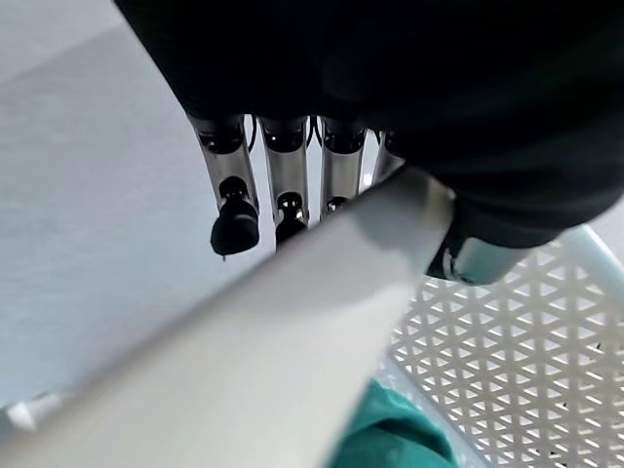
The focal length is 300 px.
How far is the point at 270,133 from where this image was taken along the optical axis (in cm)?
12.2

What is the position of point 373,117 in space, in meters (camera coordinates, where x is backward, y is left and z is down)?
(-0.058, -0.011, -0.026)

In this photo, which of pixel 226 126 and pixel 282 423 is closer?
pixel 282 423

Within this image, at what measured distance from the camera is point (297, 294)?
0.198ft

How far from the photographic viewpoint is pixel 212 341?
2.00 inches

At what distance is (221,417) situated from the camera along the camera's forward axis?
0.056 metres

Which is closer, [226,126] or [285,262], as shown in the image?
[285,262]

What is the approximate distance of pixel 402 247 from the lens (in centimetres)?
7.9

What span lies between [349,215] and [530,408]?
0.238 metres

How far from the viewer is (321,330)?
6.0 centimetres

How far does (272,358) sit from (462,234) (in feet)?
0.239

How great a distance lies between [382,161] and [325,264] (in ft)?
0.152

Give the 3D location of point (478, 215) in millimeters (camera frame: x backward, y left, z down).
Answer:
(-83, -44, -10)

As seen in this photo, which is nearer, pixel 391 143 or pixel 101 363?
pixel 391 143

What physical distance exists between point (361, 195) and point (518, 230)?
1.76 inches

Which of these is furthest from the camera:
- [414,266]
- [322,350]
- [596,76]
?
[414,266]

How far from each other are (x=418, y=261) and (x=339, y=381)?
40 mm

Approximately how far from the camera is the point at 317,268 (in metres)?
0.064

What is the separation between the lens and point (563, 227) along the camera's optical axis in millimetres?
72

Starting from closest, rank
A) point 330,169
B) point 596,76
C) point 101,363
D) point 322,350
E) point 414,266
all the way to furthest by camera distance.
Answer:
1. point 596,76
2. point 322,350
3. point 414,266
4. point 330,169
5. point 101,363

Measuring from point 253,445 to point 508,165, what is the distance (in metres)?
0.073

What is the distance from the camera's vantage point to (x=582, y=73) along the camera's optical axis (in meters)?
0.039

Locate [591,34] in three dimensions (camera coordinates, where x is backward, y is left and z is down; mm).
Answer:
(-36, -33, -26)
